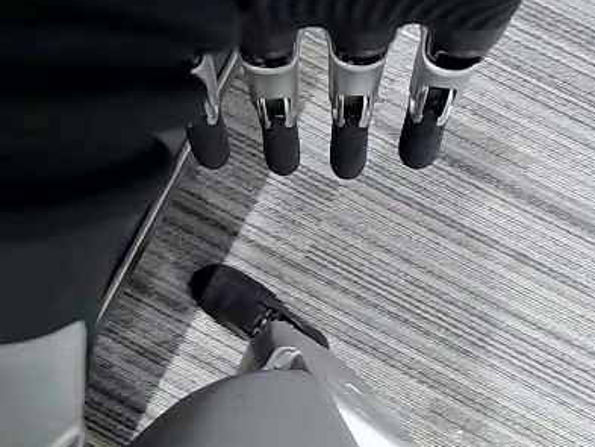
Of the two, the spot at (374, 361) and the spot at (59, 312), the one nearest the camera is the spot at (59, 312).
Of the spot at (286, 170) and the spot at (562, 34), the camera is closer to the spot at (286, 170).
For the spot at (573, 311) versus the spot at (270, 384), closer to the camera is the spot at (270, 384).
